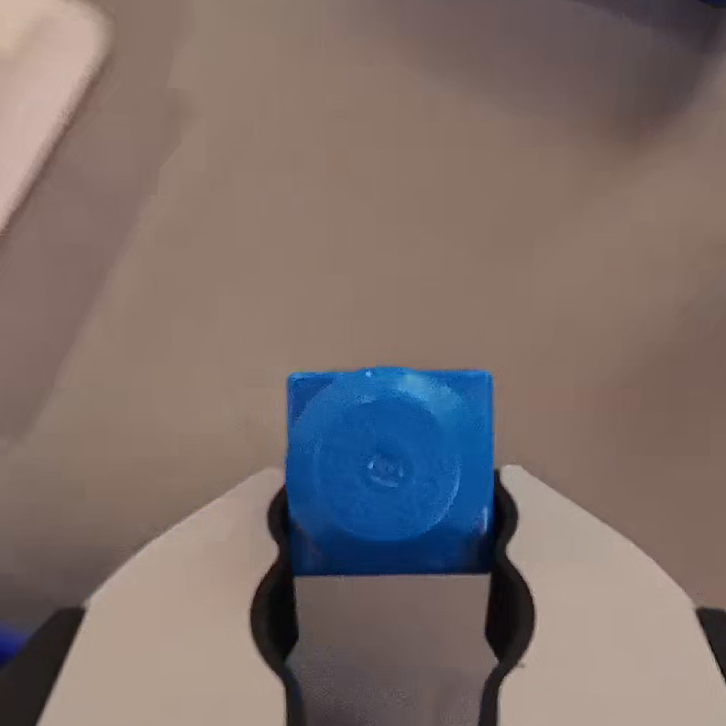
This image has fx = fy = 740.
Input: How far are the spot at pixel (200, 98) and the spot at pixel (675, 242) from each other? [inches]
Output: 11.3
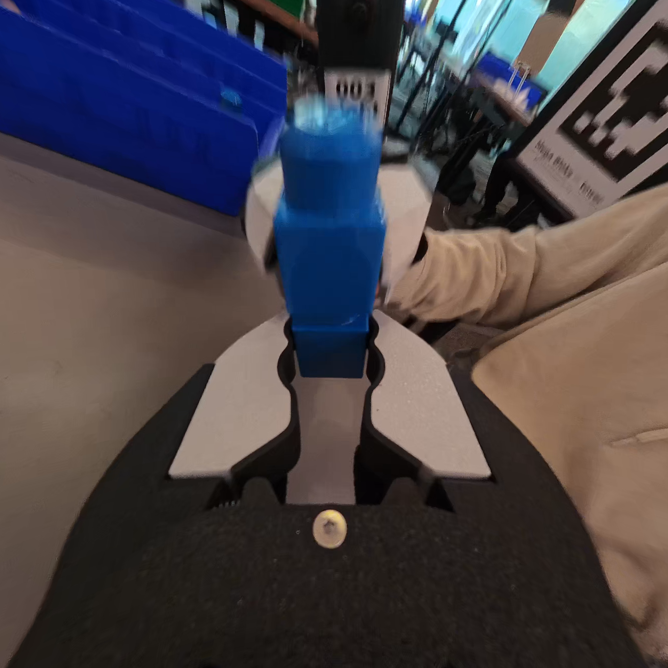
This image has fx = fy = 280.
Input: How far are the spot at pixel (96, 320) and the spot at pixel (193, 527) from each other? [inches]
Output: 8.2
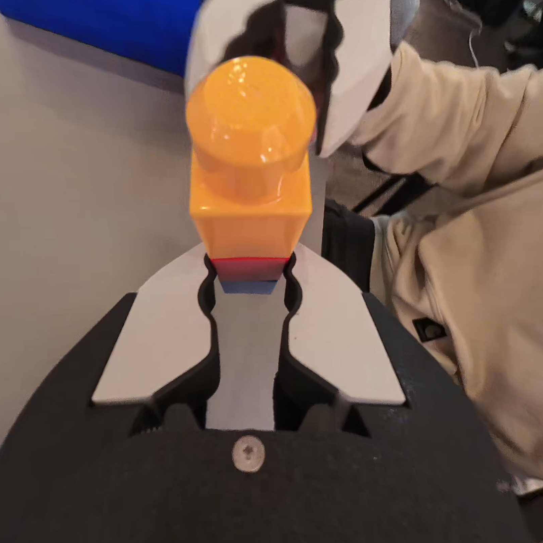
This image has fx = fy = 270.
Input: How far are the spot at pixel (238, 370) and the spot at pixel (87, 165) from each other? [inches]
Output: 10.3
